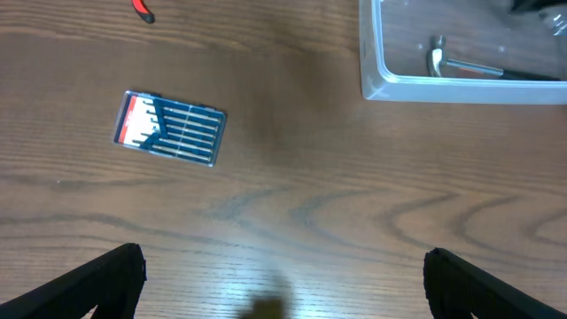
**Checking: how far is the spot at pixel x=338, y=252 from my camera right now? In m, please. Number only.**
0.359

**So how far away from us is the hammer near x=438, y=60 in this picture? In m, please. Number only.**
0.390

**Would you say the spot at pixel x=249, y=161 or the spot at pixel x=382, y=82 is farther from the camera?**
spot at pixel x=249, y=161

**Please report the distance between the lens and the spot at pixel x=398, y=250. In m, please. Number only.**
0.363

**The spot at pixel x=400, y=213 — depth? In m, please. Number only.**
0.369

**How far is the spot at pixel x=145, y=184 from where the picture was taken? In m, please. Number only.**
0.358

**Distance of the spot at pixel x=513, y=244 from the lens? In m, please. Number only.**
0.370

